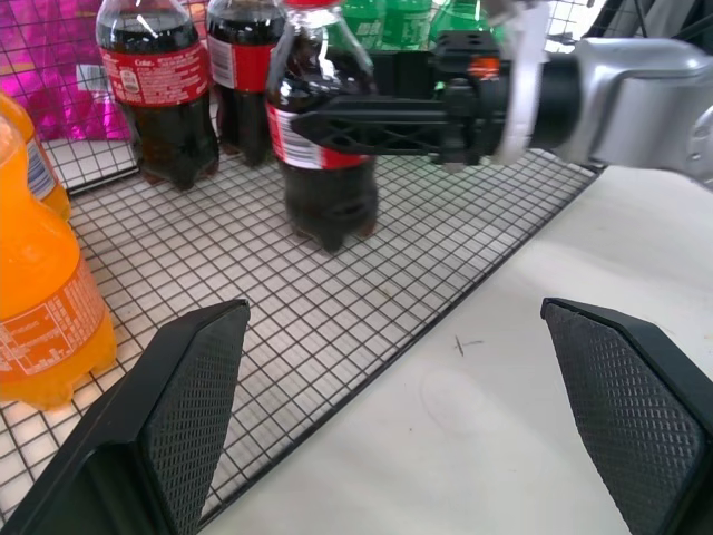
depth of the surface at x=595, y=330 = 8.3 cm.
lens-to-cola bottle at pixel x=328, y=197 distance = 26.9 cm.
